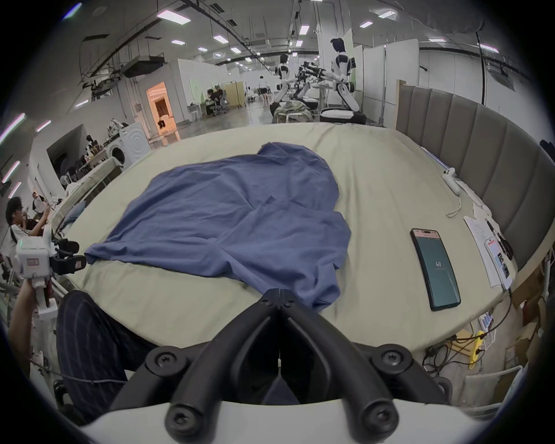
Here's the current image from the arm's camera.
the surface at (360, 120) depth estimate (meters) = 1.934
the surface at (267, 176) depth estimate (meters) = 0.425
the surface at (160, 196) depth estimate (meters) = 0.404
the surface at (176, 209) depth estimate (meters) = 0.366
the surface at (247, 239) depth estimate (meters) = 0.283
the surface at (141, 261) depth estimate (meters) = 0.264
